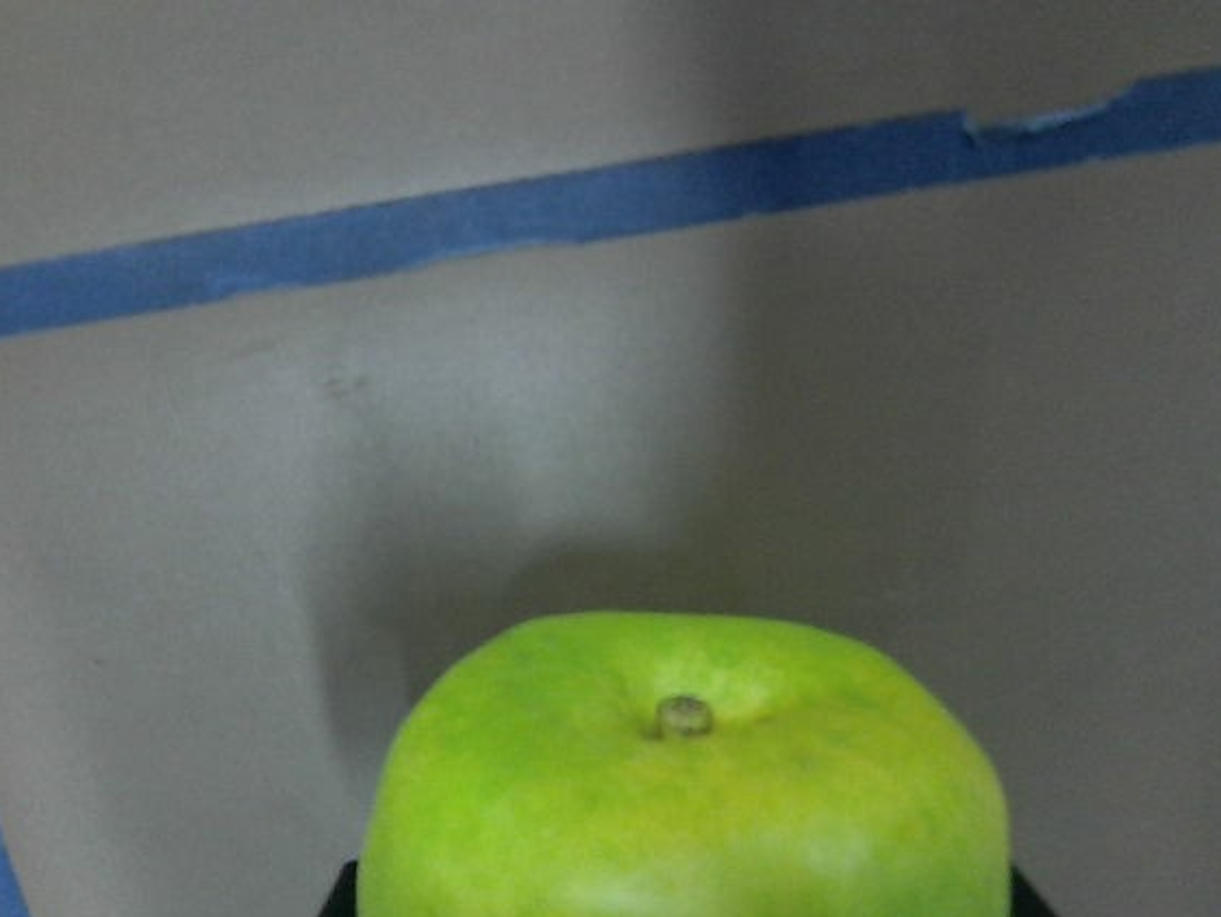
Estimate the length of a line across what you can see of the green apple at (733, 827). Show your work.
Actual size: about 8.4 cm
Endpoints: (370, 827), (1006, 827)
Apparent size = 1006 - 370 = 636 px
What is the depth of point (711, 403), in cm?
15.3
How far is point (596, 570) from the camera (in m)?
0.161
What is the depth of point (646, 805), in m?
0.116
